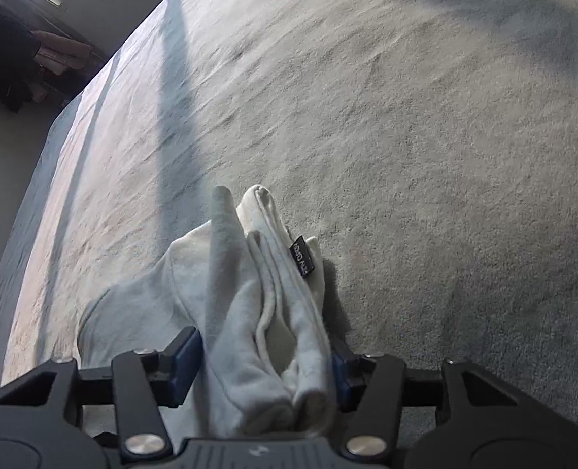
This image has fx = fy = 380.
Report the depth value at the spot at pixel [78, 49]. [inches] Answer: 81.0 in
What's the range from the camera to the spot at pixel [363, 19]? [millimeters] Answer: 266 mm
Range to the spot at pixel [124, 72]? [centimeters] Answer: 90.1 cm
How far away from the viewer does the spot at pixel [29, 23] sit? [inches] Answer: 71.8 in
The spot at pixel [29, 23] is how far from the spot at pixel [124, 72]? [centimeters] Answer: 189.2 cm
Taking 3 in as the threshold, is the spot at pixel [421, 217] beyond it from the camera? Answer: yep
